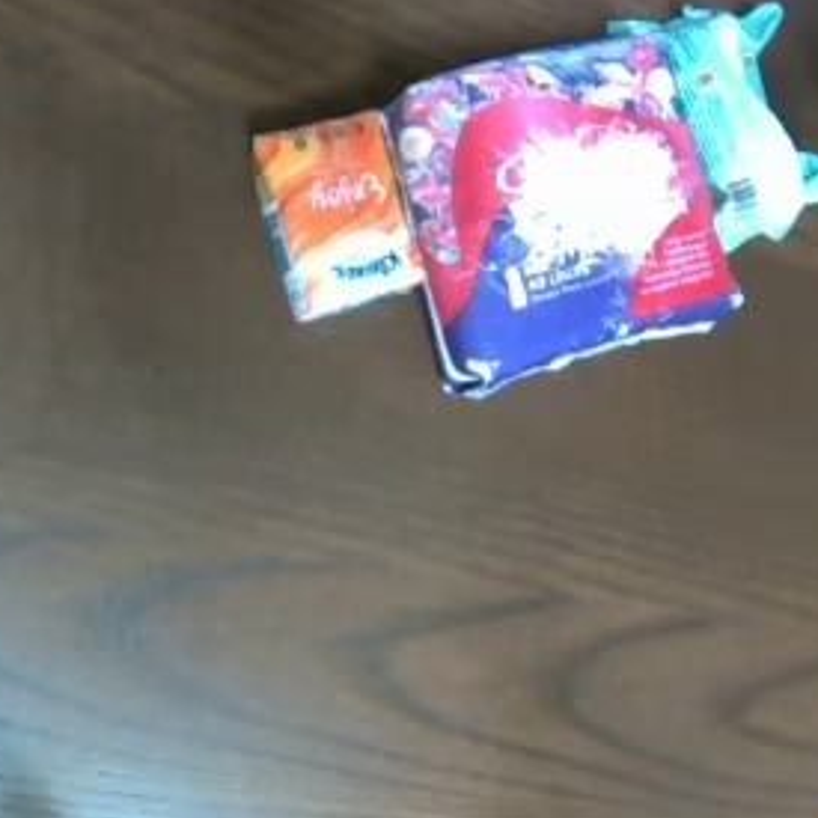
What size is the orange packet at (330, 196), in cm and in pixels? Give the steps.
Physical size ≈ 7.4 cm
Opposite edges: (313, 125), (357, 304)
Apparent size = √((357 - 313)² + (304 - 125)²) = 184 px
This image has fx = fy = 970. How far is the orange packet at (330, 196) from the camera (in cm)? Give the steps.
Depth = focal length · physical size / apparent size = 970 · 7.4 / 184 = 39.0 cm
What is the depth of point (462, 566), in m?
0.440
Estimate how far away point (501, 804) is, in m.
0.446
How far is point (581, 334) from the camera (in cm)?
39.5
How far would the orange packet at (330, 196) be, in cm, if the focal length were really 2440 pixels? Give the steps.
Depth = focal length · physical size / apparent size = 2440 · 7.4 / 184 = 98.1 cm
